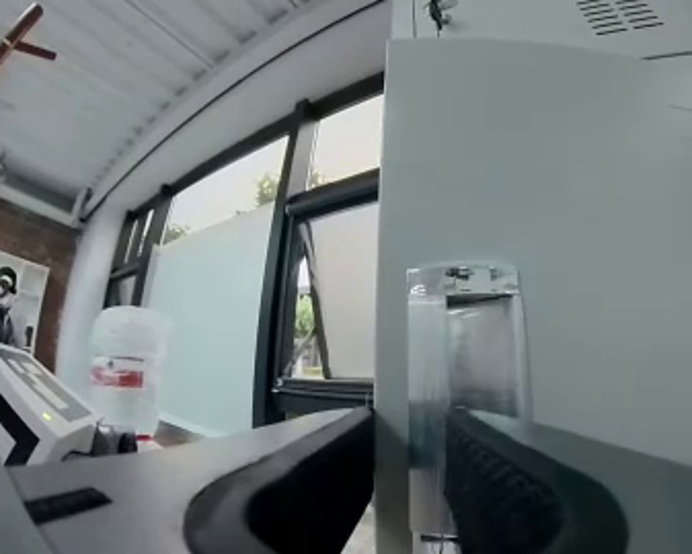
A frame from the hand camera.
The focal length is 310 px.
pixel <302, 33> minus pixel <471, 239> depth (m)	1.21
distance pixel <194, 161> to pixel <471, 239> (m)	2.68
which farther pixel <348, 298> vs pixel <144, 107>	pixel <144, 107>
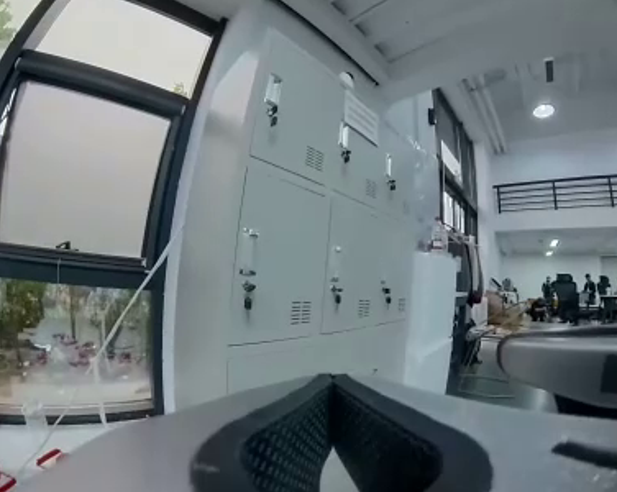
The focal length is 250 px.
pixel <156, 299> minus pixel <287, 169> depth (m)	0.36
distance pixel <217, 269> to the lockers at <294, 233> (m)	0.23
which farther the lockers at <294, 233> vs pixel <237, 366>	lockers at <294, 233>
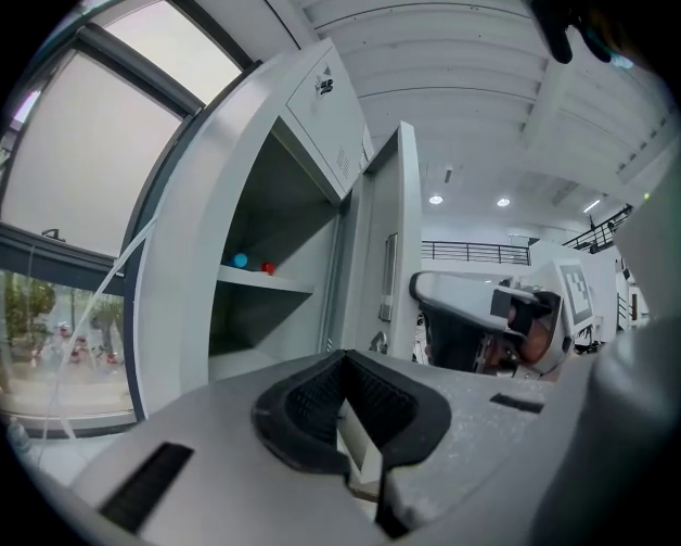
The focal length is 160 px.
the red ball at <267, 268> minus the blue ball at <241, 261> depth (m)	0.07
distance the blue ball at <241, 261> to the red ball at <267, 268> (m)	0.08
which farther pixel <266, 181> vs pixel <463, 237>	pixel <463, 237>
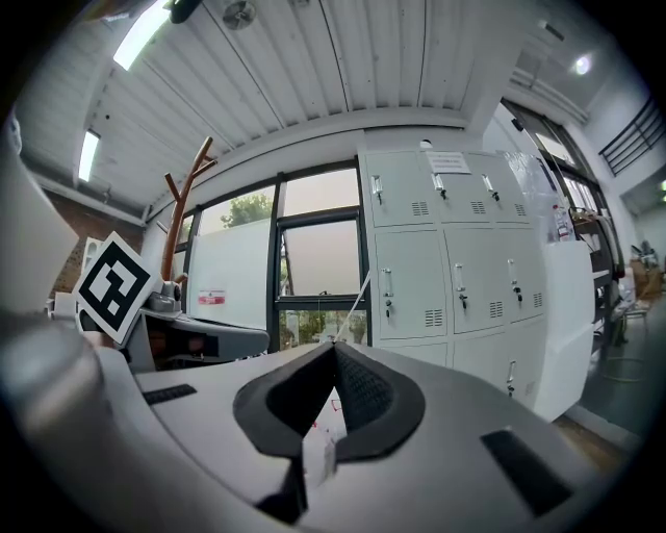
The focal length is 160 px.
distance the lockers at <458, 274> to pixel <230, 147> (m)	2.54
which farther pixel <279, 160> vs the lockers at <458, 274>	pixel <279, 160>
